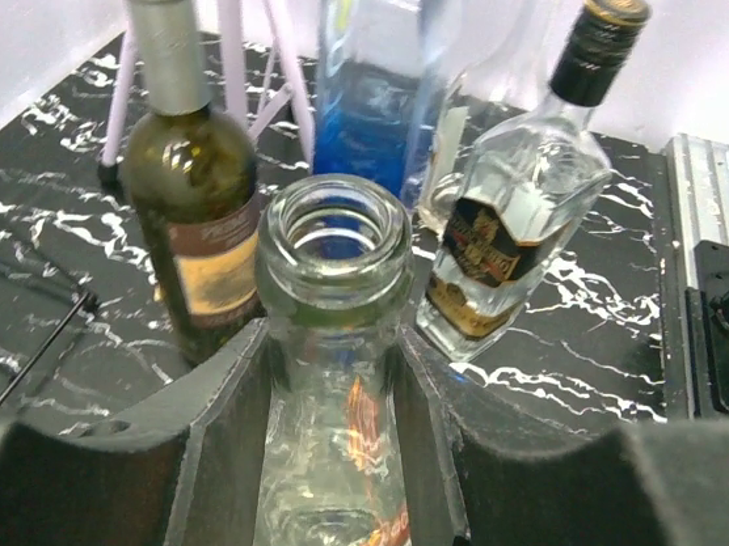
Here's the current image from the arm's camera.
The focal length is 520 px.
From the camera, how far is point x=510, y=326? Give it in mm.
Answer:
About 459 millimeters.
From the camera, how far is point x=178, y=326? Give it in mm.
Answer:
About 354 millimeters.
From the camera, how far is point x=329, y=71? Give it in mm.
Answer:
About 264 millimeters.
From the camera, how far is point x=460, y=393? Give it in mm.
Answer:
About 92 millimeters.
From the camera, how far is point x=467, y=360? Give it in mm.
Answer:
About 430 millimeters.
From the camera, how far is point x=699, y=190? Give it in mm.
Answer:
About 607 millimeters.
